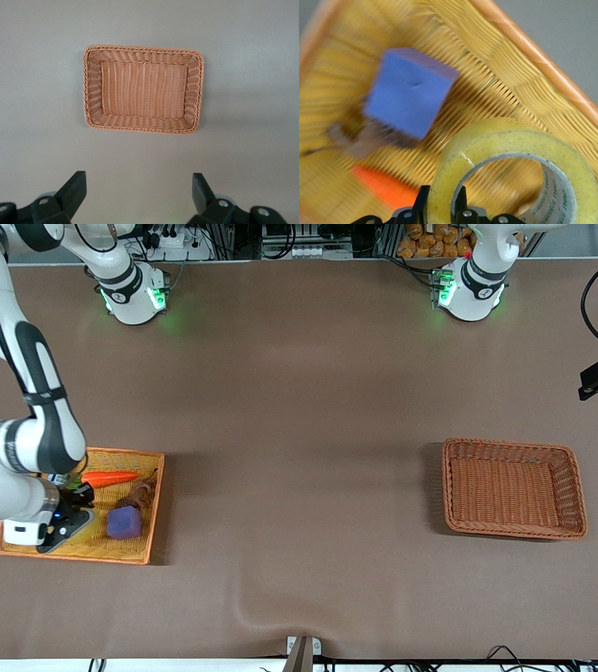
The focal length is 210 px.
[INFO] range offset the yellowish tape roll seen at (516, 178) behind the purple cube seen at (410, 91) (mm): 68
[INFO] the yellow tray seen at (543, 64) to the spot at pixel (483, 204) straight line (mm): 188
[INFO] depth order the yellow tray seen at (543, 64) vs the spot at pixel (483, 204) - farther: spot at pixel (483, 204)
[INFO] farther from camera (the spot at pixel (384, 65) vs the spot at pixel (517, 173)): spot at pixel (517, 173)
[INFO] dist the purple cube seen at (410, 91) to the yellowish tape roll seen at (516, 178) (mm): 167
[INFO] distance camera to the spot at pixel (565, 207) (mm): 140
